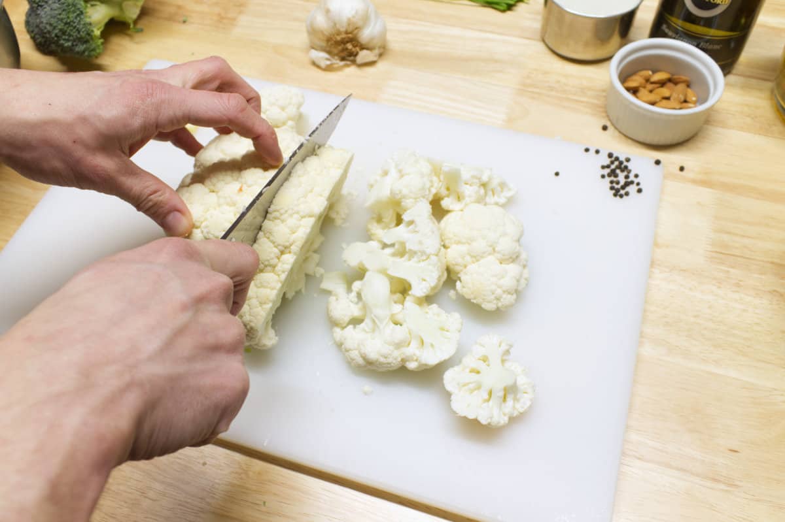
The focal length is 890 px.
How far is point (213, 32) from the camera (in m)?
0.785
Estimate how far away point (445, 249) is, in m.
0.606
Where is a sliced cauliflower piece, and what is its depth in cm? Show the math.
Pixel: (291, 236)
Opposite edges: (247, 342), (329, 147)
Size in the image = sqrt((329 - 247)^2 + (342 - 147)^2) = 212 px
Physical size: about 13.7 cm
Depth = focal length * physical size / size in the image = 890 * 13.7 / 212 = 57.5 cm
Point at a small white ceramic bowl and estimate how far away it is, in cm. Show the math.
Pixel: (659, 117)
Opposite edges: (611, 121), (714, 60)
Size in the image = sqrt((714 - 611)^2 + (121 - 60)^2) = 120 px
Physical size: about 9.0 cm
Depth = focal length * physical size / size in the image = 890 * 9.0 / 120 = 66.8 cm
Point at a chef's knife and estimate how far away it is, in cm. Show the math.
Pixel: (274, 183)
Opposite edges: (231, 240), (349, 95)
Size in the image = sqrt((349 - 231)^2 + (240 - 95)^2) = 187 px
Physical size: about 11.9 cm
Depth = focal length * physical size / size in the image = 890 * 11.9 / 187 = 56.6 cm
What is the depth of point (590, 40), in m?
0.720
